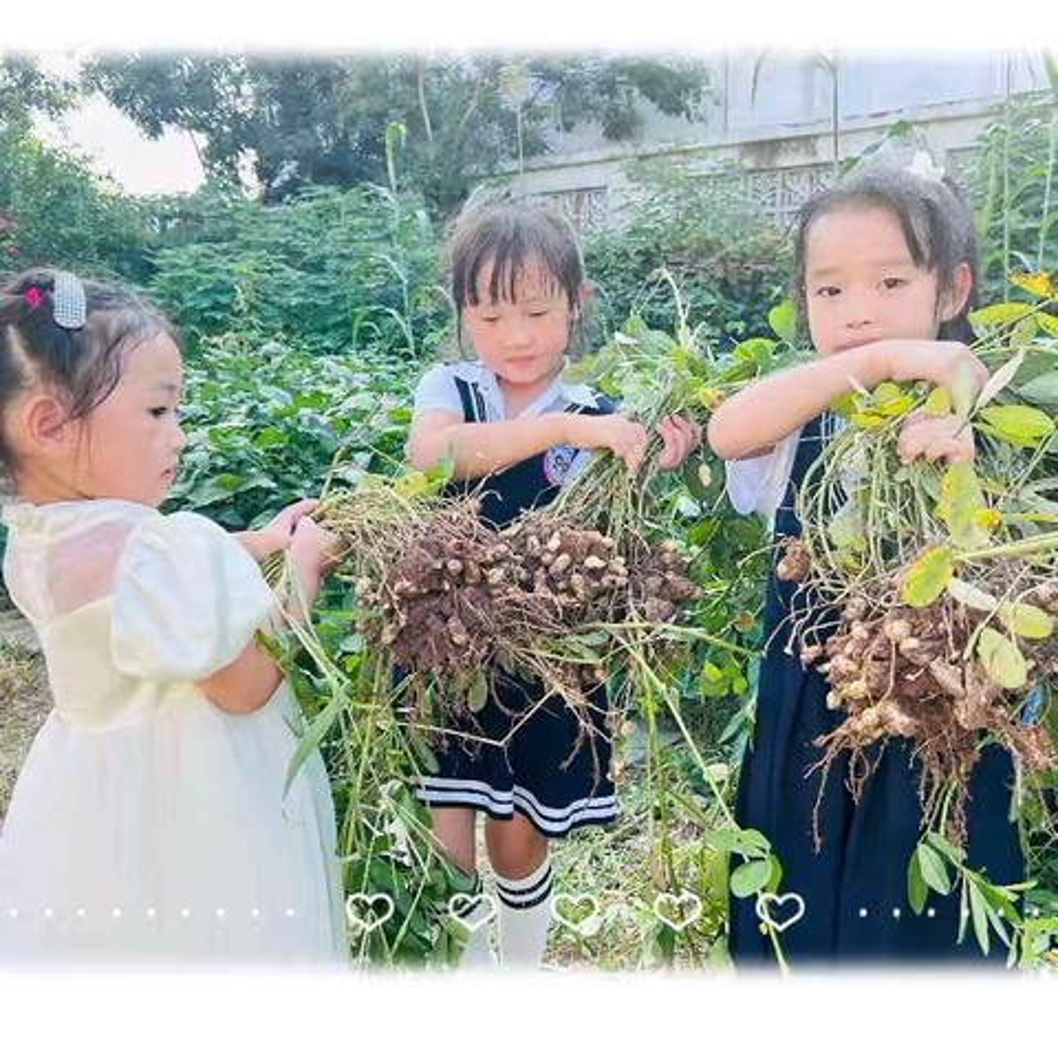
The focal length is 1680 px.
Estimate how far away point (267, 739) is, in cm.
196.4
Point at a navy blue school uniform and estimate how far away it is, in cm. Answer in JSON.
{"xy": [849, 827], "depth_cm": 199.3}
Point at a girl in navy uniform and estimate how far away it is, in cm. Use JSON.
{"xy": [770, 446], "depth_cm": 201.0}
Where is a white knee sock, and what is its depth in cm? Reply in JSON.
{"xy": [525, 915], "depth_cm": 232.3}
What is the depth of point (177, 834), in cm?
191.0
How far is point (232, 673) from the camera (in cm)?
188.8
